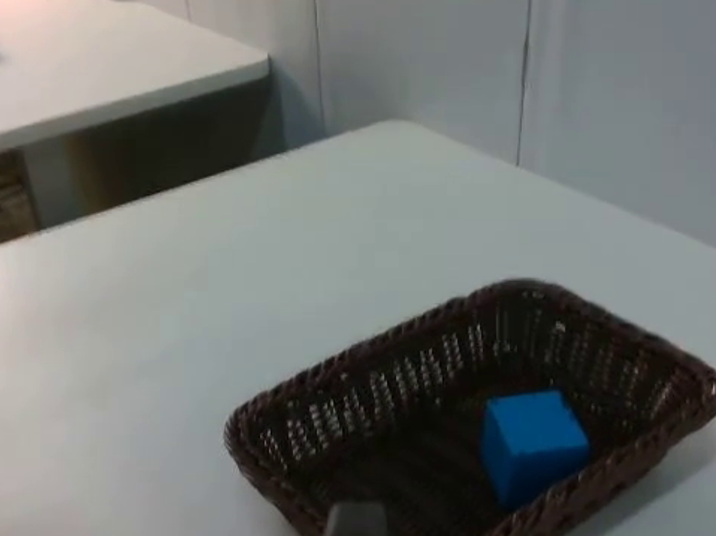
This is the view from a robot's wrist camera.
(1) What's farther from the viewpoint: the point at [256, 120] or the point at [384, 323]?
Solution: the point at [256, 120]
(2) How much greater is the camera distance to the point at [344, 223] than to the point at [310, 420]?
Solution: 0.346 meters
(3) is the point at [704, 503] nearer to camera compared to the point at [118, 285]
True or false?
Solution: true
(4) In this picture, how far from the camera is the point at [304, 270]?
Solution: 0.872 meters
